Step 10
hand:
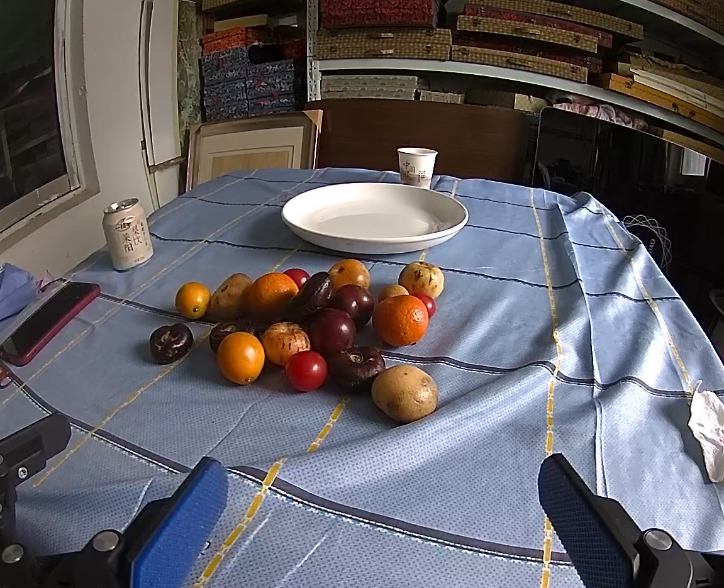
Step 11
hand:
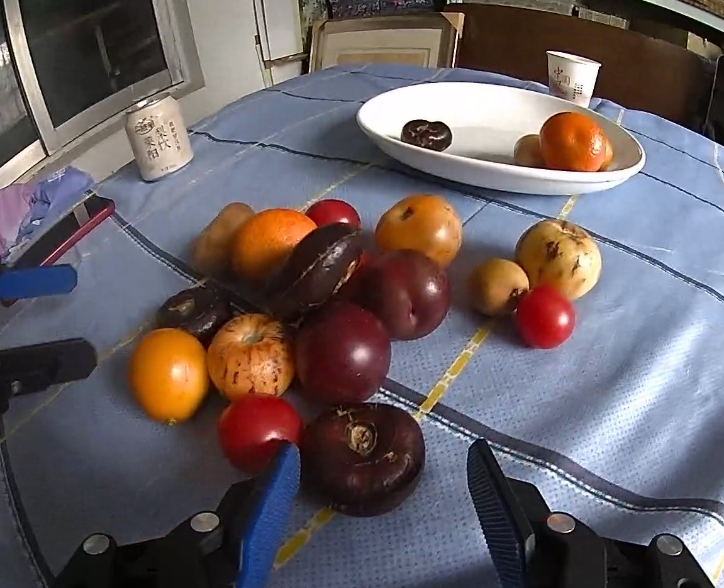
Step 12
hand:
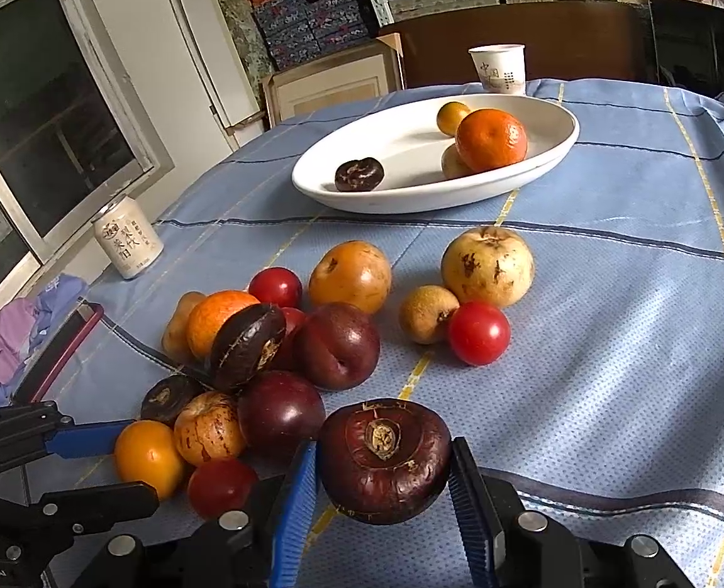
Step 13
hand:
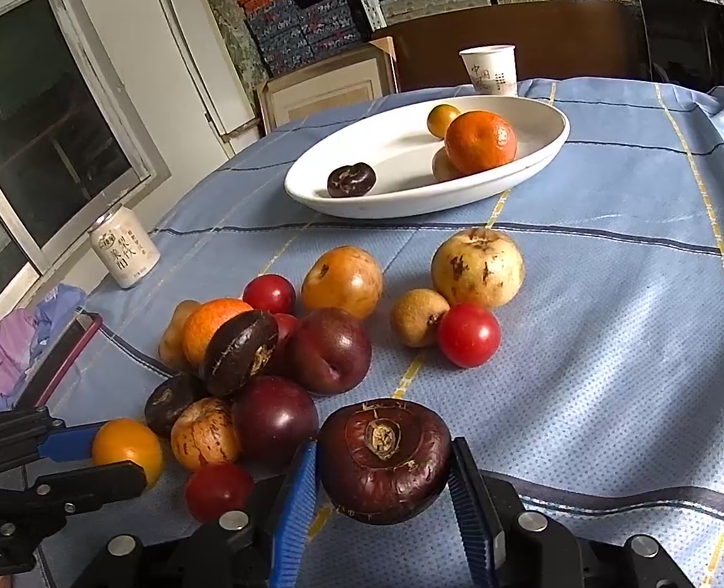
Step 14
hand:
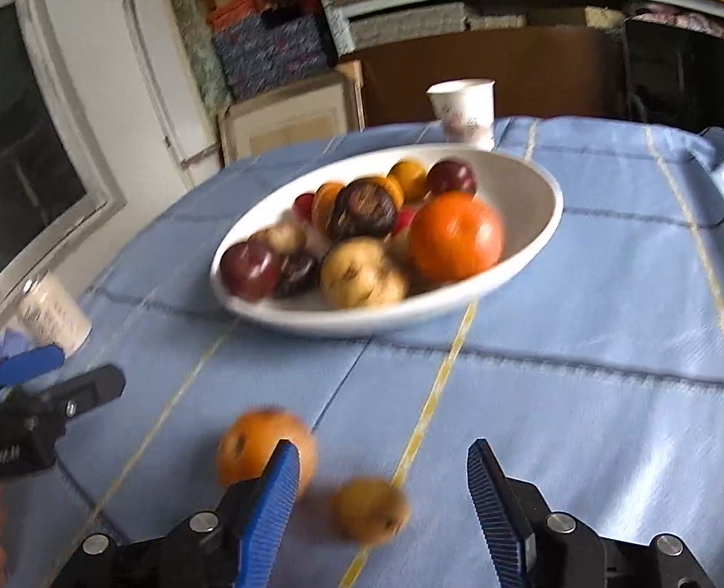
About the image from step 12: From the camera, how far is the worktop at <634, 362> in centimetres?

13.5

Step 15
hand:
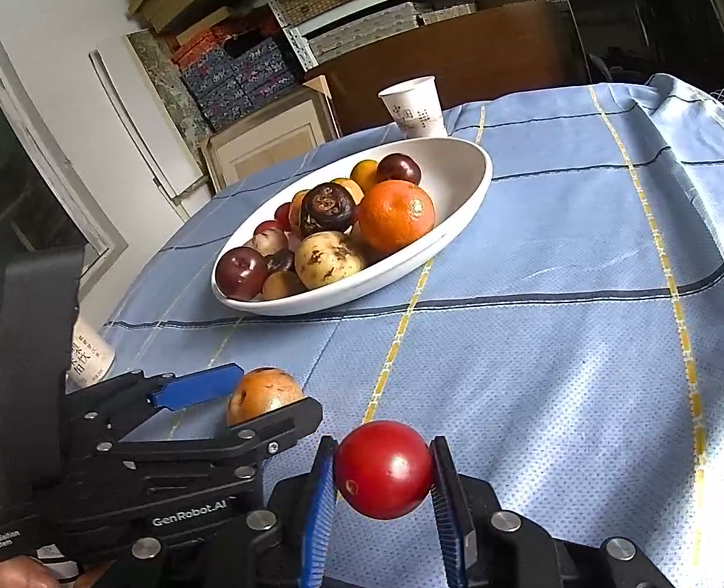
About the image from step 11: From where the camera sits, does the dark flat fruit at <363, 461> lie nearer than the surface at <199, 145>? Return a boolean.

true

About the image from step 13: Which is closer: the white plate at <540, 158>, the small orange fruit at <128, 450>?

small orange fruit

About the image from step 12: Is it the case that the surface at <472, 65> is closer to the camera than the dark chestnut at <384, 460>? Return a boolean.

false

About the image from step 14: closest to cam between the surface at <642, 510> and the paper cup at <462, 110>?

surface at <642, 510>

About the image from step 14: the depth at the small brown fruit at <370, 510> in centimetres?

11.9

